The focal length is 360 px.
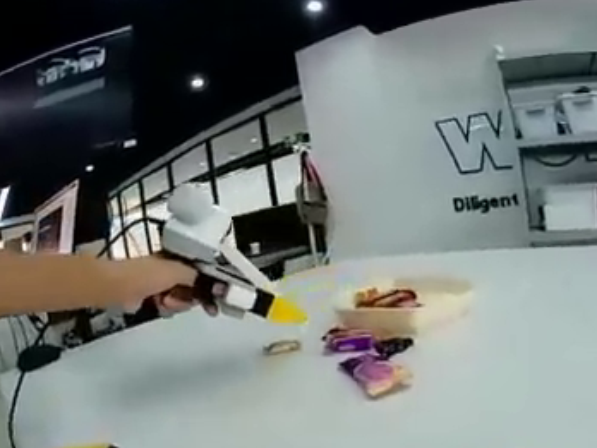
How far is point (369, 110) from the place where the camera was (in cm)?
282.3

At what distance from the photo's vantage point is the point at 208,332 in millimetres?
570

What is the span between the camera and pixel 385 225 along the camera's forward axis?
9.266ft

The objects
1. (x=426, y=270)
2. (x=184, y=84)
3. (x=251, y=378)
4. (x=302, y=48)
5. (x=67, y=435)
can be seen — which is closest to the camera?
(x=67, y=435)

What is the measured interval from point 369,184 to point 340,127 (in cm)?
54.7

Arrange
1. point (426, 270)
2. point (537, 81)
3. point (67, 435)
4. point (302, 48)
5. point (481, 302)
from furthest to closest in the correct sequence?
point (302, 48) > point (537, 81) > point (426, 270) > point (481, 302) > point (67, 435)

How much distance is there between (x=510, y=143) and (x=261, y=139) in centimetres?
263.9

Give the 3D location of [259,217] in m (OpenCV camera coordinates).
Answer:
(-0.343, -0.064, 3.226)

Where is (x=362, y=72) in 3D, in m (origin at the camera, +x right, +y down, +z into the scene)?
(0.522, -1.290, 2.830)

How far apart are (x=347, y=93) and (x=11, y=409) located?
3.015 m

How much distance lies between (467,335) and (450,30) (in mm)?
2863

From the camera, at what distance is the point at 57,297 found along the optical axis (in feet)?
0.989

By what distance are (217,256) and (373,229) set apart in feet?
8.506

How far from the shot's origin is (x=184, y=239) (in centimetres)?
35.4

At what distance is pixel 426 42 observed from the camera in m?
2.541

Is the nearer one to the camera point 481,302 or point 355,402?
point 355,402

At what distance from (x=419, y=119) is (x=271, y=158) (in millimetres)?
1808

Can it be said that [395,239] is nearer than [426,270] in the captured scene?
No

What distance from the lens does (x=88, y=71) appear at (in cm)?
75.0

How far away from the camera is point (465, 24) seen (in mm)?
2335

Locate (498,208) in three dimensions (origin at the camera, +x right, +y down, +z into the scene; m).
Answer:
(1.443, -0.166, 2.354)

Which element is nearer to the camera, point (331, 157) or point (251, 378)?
point (251, 378)

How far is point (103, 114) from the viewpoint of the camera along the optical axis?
76.6cm
